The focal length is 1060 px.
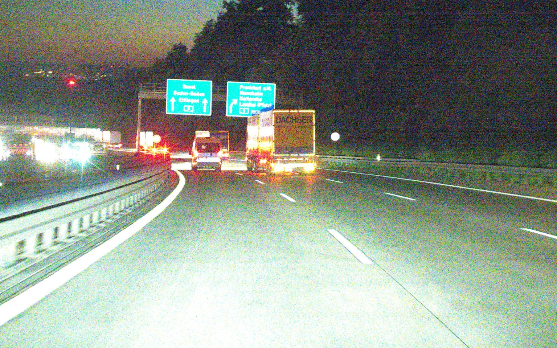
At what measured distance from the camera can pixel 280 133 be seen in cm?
6169

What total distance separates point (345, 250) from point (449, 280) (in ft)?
13.6

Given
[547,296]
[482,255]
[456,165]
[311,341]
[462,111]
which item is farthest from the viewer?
[462,111]

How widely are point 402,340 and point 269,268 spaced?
18.3 feet

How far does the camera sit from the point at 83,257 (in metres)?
15.7

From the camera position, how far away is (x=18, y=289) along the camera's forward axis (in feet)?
39.7

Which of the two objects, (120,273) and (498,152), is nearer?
(120,273)

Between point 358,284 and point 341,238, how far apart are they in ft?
21.3

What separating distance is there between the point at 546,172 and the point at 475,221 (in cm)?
2332

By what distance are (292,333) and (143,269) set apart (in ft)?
17.0

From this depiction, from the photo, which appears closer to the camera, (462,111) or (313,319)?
(313,319)

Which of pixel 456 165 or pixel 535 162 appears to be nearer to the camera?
pixel 535 162

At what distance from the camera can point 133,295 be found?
11.4 m

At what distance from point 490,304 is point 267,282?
300cm

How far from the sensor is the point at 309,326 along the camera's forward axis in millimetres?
9307

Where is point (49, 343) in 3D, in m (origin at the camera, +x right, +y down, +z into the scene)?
(-1.84, 1.35, 8.49)

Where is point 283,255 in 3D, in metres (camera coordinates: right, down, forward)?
(0.07, 1.21, 15.77)

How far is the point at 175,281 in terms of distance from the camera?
497 inches

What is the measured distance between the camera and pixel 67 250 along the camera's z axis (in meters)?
16.5

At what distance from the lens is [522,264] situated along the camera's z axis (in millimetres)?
14337

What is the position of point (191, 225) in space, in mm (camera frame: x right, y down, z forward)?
(-1826, 1071, 22179)

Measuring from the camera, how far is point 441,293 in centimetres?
1150

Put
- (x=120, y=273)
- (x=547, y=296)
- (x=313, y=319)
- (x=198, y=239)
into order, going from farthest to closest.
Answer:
(x=198, y=239) → (x=120, y=273) → (x=547, y=296) → (x=313, y=319)
